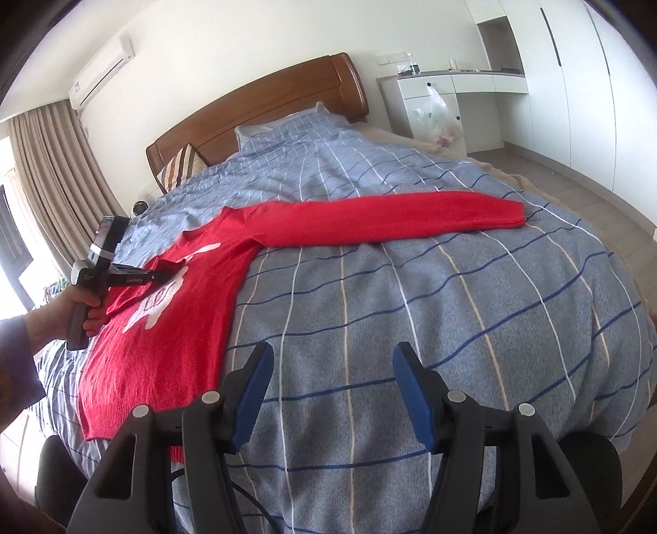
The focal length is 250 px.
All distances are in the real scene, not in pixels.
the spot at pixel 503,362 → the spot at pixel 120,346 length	42.7 cm
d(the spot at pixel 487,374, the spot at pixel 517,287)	6.6 cm
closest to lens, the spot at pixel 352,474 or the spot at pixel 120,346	the spot at pixel 352,474
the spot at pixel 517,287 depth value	14.0 cm
